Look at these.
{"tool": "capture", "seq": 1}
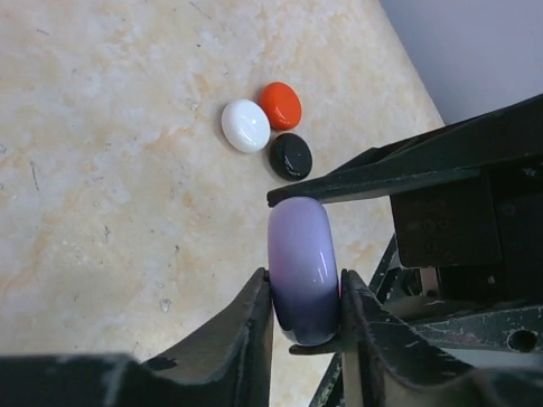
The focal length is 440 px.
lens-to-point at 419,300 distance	7.6 inches
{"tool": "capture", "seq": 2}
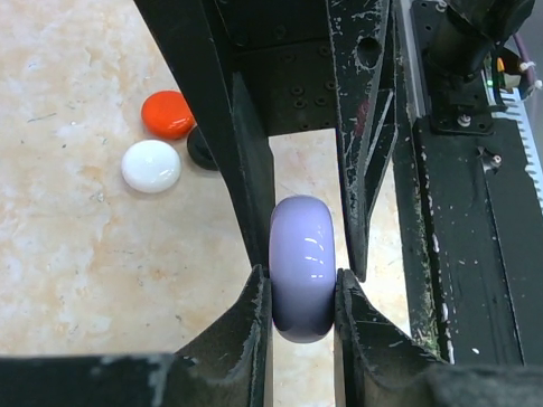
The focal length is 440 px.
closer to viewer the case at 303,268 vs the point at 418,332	the case at 303,268
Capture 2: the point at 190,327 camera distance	13.3 inches
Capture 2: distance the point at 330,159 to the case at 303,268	12.2 inches
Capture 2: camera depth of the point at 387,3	5.1 inches
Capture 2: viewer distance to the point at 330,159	16.7 inches
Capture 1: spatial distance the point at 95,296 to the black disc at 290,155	8.6 inches
